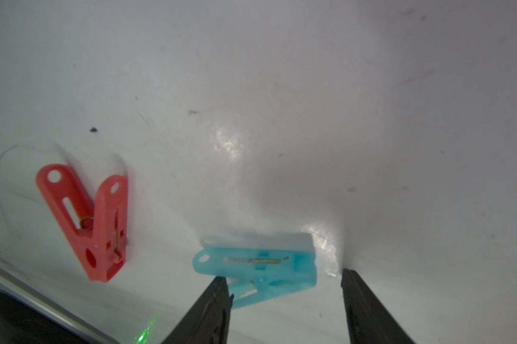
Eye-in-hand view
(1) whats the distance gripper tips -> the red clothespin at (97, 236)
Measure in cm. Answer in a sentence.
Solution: The separation between the fingertips and the red clothespin at (97, 236) measures 8.2cm.
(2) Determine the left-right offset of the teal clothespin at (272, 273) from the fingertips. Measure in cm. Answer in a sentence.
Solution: Laterally, the teal clothespin at (272, 273) lies away from the gripper tips by 0.3cm left.
